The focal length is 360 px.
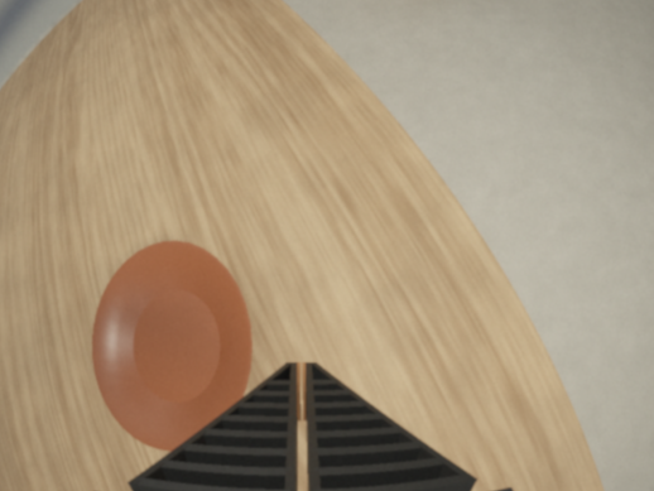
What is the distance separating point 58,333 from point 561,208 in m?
1.228

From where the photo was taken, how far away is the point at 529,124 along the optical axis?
1066mm

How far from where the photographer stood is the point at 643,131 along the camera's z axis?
3.080 ft

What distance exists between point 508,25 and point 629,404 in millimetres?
1457

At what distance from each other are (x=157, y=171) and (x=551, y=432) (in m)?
0.338

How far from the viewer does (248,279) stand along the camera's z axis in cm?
22.7

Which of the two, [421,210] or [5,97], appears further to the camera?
[5,97]

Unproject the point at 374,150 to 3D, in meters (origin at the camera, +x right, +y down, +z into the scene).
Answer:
(0.031, -0.062, 0.229)

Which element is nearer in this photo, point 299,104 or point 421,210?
point 421,210

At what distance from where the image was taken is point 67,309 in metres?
0.268

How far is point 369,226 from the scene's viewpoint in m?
0.215

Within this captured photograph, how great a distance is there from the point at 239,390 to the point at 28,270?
311 millimetres

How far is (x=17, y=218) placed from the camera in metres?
0.340

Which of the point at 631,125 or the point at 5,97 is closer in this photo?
the point at 5,97

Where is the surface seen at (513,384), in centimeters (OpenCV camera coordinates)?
(10.3, 7.4, 16.9)

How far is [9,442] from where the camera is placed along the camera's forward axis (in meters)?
0.255

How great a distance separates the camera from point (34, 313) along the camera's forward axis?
28.3 centimetres
